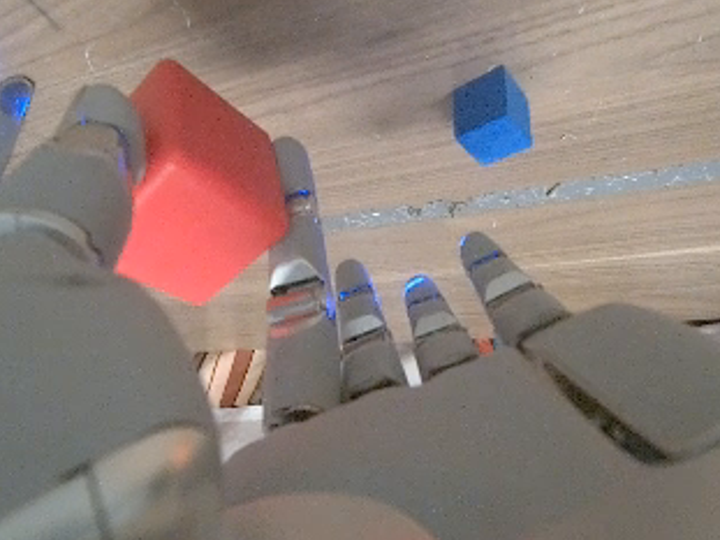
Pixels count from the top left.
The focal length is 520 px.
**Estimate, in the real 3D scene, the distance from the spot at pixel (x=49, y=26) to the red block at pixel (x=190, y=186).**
14.5 cm

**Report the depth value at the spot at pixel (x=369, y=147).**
27.3 cm

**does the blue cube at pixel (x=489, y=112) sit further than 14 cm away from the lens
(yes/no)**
yes

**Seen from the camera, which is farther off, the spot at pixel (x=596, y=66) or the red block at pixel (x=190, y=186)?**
the spot at pixel (x=596, y=66)

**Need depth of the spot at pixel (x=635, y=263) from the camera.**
37.0 cm

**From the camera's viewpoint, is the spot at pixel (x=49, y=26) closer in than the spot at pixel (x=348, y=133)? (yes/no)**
yes

